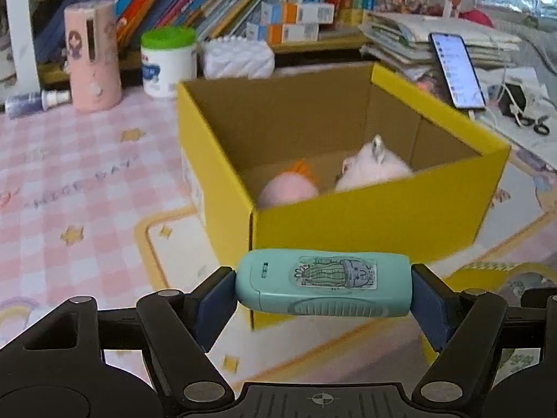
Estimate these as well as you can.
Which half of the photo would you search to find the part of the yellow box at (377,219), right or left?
Right
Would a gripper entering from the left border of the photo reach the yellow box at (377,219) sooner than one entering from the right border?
No
